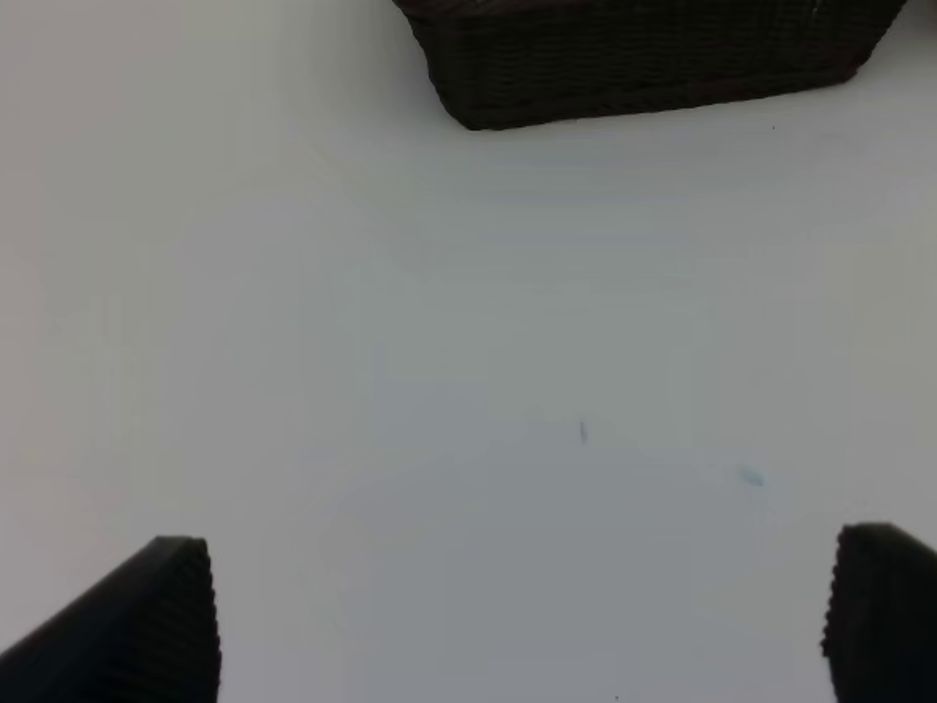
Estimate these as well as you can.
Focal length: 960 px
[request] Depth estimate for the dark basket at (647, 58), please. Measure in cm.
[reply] Around 46.2 cm.
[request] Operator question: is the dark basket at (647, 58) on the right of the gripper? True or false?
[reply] True.
